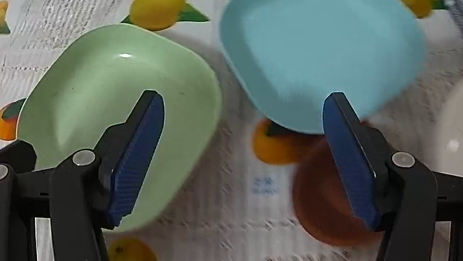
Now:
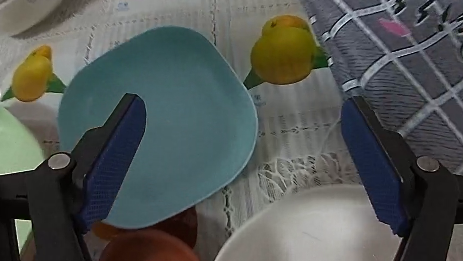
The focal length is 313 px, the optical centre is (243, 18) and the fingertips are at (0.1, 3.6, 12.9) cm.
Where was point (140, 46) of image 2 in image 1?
out of view
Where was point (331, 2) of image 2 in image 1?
out of view
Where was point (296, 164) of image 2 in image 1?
[439, 77]
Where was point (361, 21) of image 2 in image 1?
out of view
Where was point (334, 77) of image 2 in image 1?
[452, 13]
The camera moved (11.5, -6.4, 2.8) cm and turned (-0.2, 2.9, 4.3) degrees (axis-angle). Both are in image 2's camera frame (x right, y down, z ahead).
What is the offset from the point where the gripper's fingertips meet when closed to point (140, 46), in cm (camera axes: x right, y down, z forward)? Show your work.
Match in image 1: out of view, so can't triangulate
Depth by eye ~ 24.7 cm
Right of the camera ~ -8.5 cm
Down from the camera ~ 2.4 cm
Offset = (right, down, depth) - fingertips = (-8.5, 2.4, 24.7) - (0.1, 3.6, 12.9) = (-8.6, -1.2, 11.8) cm
Between the fingers? no
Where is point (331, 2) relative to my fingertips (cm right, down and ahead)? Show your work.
Match in image 1: out of view, so can't triangulate
Depth by eye ~ 22.5 cm
Right of the camera ~ 6.5 cm
Down from the camera ~ -1.1 cm
Offset = (right, down, depth) - fingertips = (6.5, -1.1, 22.5) - (0.1, 3.6, 12.9) = (6.4, -4.7, 9.6) cm
Between the fingers? no
